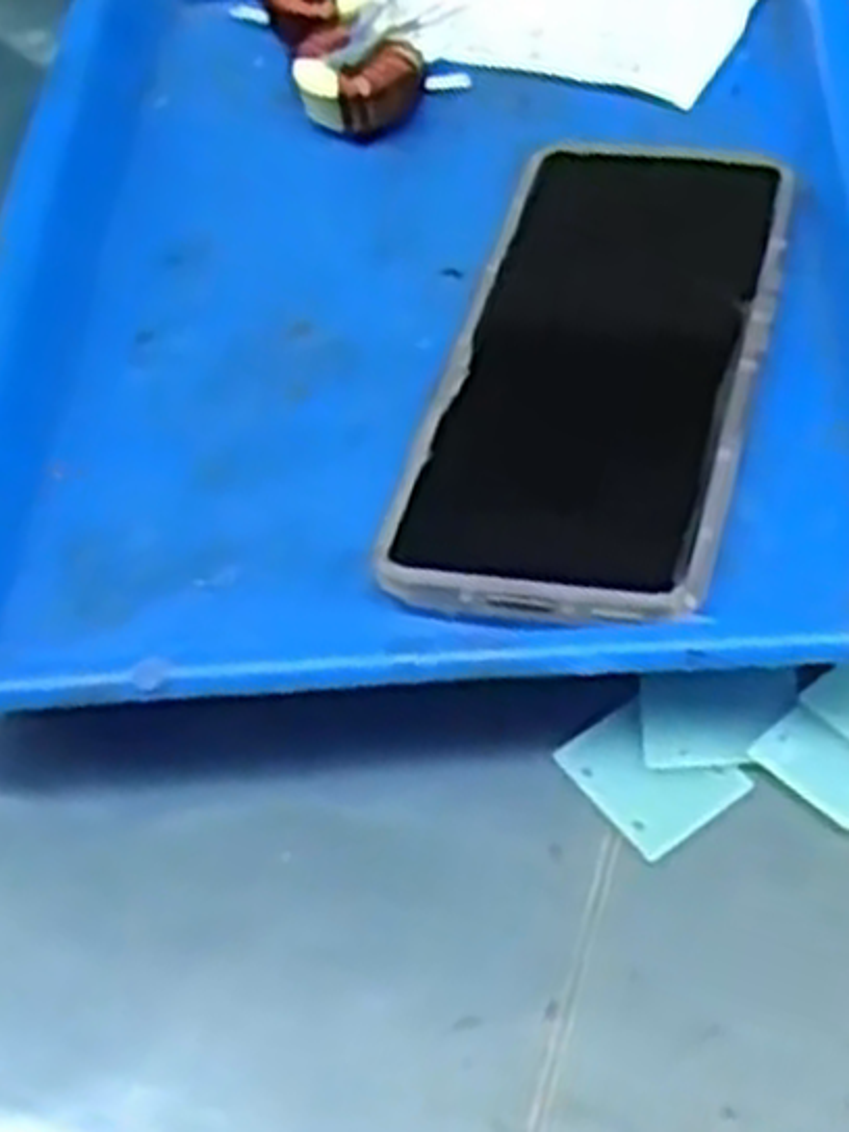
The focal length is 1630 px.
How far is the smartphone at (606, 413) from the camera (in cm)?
42.5
